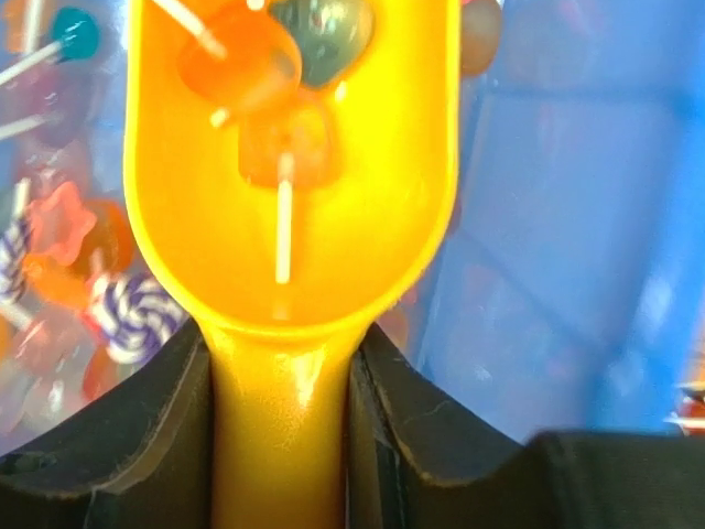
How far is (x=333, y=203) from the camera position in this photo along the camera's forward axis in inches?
5.20

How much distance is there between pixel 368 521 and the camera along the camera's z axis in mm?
92

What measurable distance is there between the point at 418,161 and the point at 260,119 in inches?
1.17

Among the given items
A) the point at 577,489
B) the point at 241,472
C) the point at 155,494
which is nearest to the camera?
the point at 577,489

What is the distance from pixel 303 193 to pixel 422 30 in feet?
0.118

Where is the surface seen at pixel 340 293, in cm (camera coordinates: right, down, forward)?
(-0.2, 0.5, 11.6)

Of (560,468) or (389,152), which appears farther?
(389,152)

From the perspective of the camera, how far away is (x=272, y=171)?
0.428ft

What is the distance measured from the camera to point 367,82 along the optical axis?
134 mm

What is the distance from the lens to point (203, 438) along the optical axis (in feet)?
0.364

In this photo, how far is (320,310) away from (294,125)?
0.126 feet

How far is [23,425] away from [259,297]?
126 mm

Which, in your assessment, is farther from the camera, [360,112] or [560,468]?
[360,112]

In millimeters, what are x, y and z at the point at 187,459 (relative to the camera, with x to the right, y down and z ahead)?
(-23, 27, 97)

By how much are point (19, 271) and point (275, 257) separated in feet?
0.351

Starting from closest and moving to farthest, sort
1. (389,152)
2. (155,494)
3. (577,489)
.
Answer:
1. (577,489)
2. (155,494)
3. (389,152)

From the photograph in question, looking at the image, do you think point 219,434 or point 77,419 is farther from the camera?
point 219,434

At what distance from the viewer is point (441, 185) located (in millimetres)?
120

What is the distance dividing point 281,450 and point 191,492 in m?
0.015

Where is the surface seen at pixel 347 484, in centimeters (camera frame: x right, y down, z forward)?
(-0.1, 3.6, 11.6)

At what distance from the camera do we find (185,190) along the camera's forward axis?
0.121 meters

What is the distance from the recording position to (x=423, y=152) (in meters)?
0.124

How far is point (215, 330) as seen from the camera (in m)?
0.108
